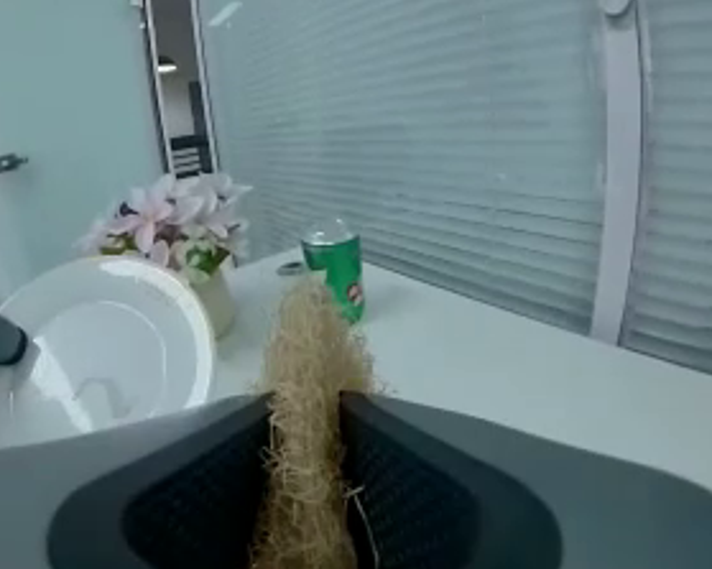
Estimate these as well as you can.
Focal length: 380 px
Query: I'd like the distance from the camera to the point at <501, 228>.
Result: 48.6 cm.
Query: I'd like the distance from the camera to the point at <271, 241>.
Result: 100.8 cm.
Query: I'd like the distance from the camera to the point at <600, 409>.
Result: 29.7 cm.
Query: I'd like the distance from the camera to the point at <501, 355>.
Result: 38.1 cm.
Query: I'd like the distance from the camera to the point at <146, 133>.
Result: 171.5 cm.
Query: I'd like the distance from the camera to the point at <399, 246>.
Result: 63.9 cm.
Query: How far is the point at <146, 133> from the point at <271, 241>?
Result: 128.6 cm.
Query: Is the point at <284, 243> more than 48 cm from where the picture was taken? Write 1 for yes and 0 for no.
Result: 1
